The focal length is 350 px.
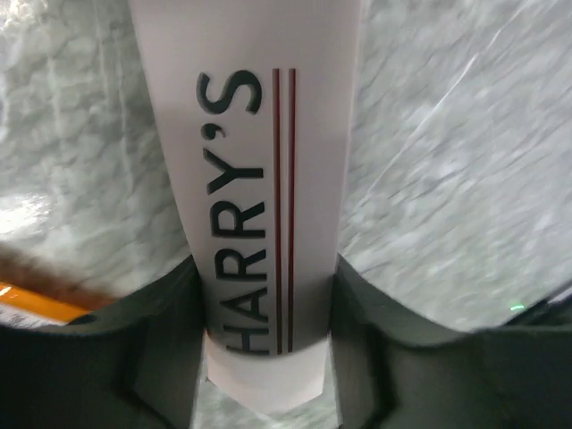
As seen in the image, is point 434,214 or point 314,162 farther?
point 434,214

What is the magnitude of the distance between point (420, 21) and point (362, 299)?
12.5cm

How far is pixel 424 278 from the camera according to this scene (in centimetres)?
24.1

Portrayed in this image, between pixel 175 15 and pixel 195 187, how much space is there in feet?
0.14

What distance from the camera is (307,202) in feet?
0.34

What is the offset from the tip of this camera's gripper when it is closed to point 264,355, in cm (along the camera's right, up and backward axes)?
(-0.2, -3.4, 1.9)

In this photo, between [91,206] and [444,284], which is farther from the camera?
[444,284]

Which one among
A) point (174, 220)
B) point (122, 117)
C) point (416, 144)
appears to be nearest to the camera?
point (122, 117)

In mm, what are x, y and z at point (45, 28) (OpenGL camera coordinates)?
(-70, 55, -101)

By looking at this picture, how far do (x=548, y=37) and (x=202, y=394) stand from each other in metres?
0.27

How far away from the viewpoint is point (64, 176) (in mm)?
121

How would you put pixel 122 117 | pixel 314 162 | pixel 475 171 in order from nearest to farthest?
pixel 314 162 < pixel 122 117 < pixel 475 171

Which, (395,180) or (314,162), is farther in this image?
(395,180)

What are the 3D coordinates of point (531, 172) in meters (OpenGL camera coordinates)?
(0.167, 0.030, -0.234)

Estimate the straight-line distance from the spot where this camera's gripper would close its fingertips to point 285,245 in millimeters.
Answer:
42

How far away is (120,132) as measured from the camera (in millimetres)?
122

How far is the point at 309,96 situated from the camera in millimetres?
90

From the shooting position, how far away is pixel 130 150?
12.6 cm

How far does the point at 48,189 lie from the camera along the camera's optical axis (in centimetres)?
12.1

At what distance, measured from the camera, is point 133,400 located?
0.224ft

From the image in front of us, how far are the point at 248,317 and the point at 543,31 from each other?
204 millimetres

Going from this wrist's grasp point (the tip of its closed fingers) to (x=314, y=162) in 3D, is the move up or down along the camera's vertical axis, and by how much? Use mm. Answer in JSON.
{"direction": "up", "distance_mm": 33}

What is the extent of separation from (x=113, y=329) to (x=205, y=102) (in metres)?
0.06

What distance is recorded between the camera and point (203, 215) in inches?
4.16

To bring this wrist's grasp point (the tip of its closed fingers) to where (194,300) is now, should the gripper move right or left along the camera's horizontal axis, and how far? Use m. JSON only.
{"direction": "left", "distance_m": 0.022}

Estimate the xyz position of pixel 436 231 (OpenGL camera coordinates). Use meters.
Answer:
(0.096, -0.010, -0.221)
